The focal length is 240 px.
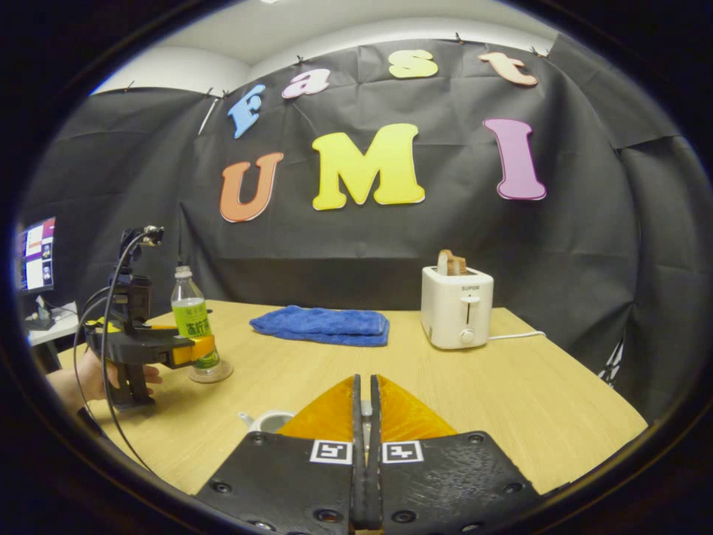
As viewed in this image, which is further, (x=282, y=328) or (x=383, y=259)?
(x=383, y=259)

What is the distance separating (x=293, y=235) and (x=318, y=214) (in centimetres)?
11.7

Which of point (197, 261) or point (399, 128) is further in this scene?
point (197, 261)

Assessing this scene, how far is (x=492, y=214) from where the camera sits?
56.7cm

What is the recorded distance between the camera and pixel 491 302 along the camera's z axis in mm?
412

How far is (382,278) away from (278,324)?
0.333 meters

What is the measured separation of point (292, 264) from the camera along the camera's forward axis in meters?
0.768

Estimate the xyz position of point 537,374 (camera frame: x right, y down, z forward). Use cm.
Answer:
(30.5, 20.6, 27.3)

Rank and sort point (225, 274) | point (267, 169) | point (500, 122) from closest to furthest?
1. point (500, 122)
2. point (267, 169)
3. point (225, 274)

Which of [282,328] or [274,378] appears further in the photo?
[282,328]

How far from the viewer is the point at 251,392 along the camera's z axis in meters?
0.295

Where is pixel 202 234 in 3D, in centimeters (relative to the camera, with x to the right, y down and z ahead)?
(-67.1, -16.7, 86.1)

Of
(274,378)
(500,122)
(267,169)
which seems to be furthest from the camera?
(267,169)

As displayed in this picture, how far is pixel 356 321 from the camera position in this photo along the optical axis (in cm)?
57.0

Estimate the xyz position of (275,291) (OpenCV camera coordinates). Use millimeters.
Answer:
(-289, 95, 801)

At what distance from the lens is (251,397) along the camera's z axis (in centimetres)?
28.2

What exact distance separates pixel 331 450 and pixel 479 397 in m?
0.307

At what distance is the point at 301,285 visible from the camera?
30.32 inches

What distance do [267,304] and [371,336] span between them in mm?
479

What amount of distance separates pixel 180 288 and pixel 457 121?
0.868m

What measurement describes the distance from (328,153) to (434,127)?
14.43 inches

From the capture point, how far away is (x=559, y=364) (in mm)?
277

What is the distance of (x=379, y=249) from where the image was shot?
0.691 m
